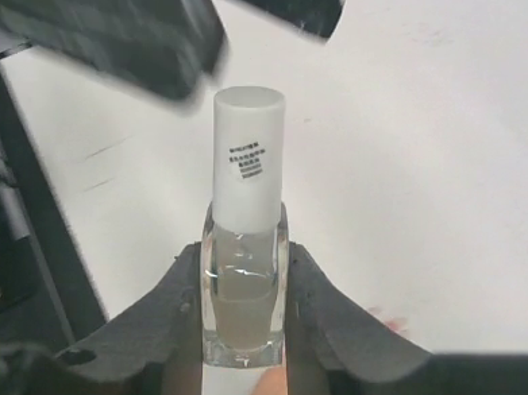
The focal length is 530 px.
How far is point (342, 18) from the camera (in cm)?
65.9
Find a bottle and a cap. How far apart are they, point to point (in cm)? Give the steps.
Bottle: at (245, 236), depth ~ 11.6 cm
Cap: at (247, 111), depth ~ 10.7 cm
Difference across the image ~ 2.6 cm
Depth difference = 11.6 - 10.7 = 0.9 cm
Distance = sqrt(difference across the image**2 + depth difference**2) = sqrt(2.6**2 + 0.9**2) = 2.8 cm
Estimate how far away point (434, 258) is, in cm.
47.7
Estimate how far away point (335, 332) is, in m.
0.09
